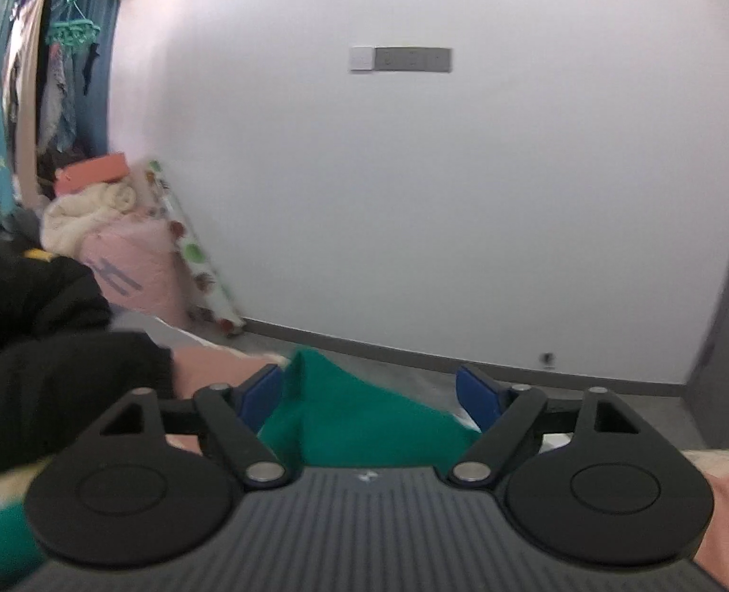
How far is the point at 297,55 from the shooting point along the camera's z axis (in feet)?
3.65

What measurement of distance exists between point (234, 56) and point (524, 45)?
1.13 metres

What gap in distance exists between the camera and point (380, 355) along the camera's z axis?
1524 mm

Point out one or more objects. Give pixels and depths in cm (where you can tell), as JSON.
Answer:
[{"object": "switch plate", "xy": [399, 58], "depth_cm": 103.8}, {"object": "green hoodie", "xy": [359, 410]}]

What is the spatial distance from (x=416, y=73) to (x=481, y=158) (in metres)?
0.38

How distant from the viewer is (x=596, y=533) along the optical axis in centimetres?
3.7

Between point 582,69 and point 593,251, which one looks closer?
point 582,69

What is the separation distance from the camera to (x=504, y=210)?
1.15 m

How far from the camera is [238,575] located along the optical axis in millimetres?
34

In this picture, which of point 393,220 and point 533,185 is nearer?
point 533,185

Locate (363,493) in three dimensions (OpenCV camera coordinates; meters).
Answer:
(0.000, 0.033, 0.053)

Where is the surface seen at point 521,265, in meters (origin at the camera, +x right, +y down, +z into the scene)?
(0.569, -0.109, 1.202)

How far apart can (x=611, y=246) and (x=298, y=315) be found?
1.31m

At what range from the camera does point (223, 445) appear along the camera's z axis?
2.60 inches

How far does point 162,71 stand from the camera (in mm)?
1271

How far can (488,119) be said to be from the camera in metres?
1.05

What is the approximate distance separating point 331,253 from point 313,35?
34.45 inches
